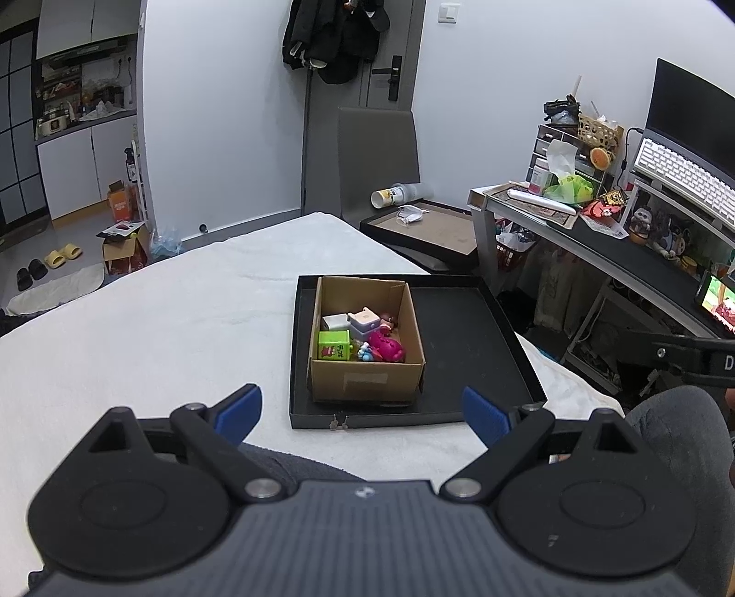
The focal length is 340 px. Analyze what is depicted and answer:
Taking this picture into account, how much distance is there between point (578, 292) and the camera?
2.701 ft

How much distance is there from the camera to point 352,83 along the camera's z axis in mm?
1365

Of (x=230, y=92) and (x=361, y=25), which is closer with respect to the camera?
(x=361, y=25)

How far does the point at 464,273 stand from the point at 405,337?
0.420 meters

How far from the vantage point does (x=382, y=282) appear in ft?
1.910

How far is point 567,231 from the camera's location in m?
0.559

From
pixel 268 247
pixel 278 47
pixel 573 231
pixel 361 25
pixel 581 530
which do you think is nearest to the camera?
pixel 581 530

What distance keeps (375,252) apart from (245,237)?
35.2 centimetres

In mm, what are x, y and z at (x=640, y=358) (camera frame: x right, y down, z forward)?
(843, 161, 782)

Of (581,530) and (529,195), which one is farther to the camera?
(529,195)

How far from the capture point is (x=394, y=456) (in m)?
0.428

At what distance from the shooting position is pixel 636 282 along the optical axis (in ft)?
1.534

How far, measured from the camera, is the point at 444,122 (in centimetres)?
111.9

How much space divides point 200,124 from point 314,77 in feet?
2.163

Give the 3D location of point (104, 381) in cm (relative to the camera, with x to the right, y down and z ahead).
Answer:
(-44.5, 13.0, 45.2)

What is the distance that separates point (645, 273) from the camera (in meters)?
0.476

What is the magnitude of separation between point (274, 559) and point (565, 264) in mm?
981
